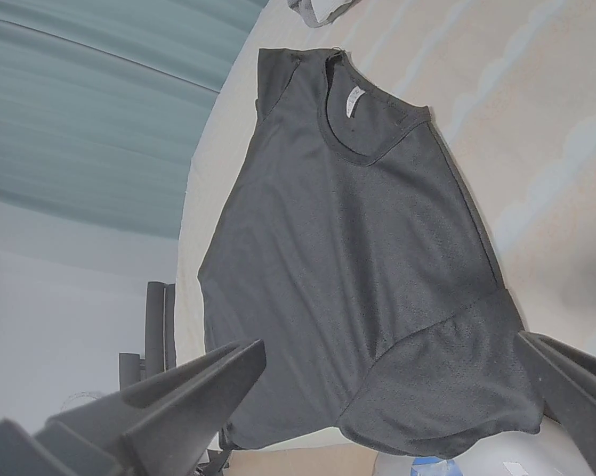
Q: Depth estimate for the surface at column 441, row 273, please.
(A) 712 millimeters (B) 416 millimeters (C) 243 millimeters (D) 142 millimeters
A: D
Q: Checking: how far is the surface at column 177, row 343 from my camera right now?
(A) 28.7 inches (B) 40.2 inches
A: B
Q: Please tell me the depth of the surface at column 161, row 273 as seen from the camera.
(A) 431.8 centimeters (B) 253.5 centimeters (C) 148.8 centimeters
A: B
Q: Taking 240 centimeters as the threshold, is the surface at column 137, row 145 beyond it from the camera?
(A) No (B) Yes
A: A
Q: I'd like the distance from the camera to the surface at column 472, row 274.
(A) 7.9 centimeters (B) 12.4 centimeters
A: B
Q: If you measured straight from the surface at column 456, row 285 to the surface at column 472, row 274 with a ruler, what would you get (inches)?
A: 0.5 inches
